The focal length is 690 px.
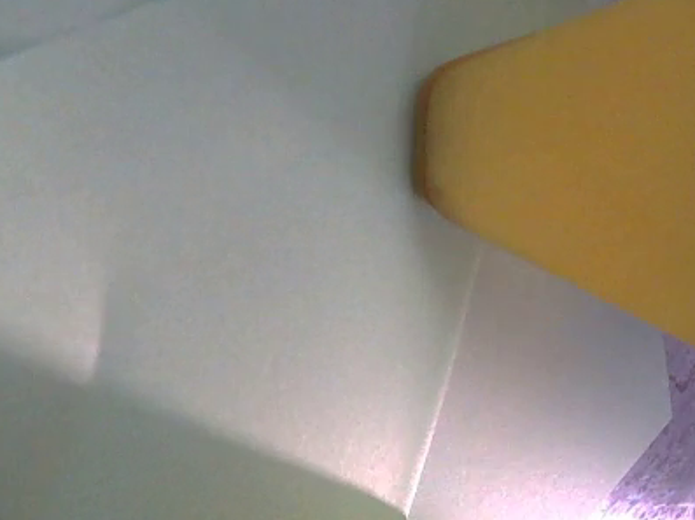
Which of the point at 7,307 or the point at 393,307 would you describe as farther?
the point at 393,307

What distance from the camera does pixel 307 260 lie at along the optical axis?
0.073 metres

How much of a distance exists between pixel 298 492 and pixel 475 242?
3.7cm

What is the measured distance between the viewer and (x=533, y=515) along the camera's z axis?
0.105 metres

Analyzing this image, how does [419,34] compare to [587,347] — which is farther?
[587,347]

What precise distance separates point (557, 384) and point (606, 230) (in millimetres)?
50

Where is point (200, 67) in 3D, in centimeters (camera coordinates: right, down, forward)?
(-1.3, -1.7, 6.3)

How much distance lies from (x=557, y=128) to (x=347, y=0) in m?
0.025

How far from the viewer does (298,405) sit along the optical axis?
7.4 centimetres

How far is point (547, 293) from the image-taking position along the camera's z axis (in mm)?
98

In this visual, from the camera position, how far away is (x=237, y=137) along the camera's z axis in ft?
0.216

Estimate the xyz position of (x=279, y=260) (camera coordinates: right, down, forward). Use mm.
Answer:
(-7, 0, 70)

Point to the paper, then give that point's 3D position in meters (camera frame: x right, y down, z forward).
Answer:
(216,247), at (-0.012, -0.001, 0.066)

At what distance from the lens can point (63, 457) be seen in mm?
60

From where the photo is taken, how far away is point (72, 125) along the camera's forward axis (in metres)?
0.057

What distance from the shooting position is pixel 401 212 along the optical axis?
0.259ft

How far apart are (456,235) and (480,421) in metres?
0.027

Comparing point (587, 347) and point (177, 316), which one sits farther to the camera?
point (587, 347)
